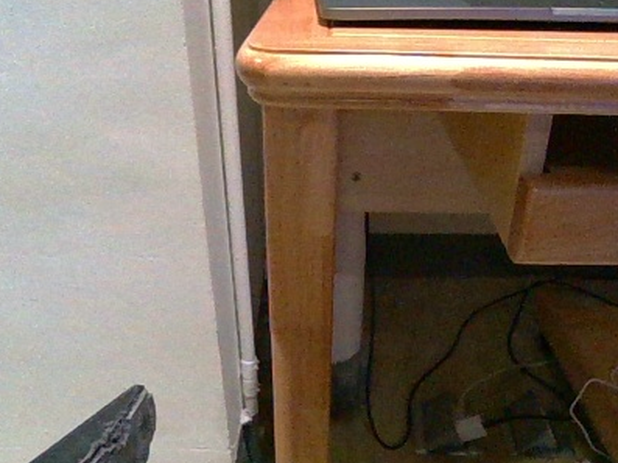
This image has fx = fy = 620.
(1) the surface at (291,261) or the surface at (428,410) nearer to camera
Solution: The surface at (291,261).
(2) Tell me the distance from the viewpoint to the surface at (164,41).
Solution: Around 0.594 m.
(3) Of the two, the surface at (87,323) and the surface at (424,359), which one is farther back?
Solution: The surface at (424,359).
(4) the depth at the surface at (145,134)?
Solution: Around 0.635 m.
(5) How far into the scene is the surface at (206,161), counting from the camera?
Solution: Around 0.664 m.
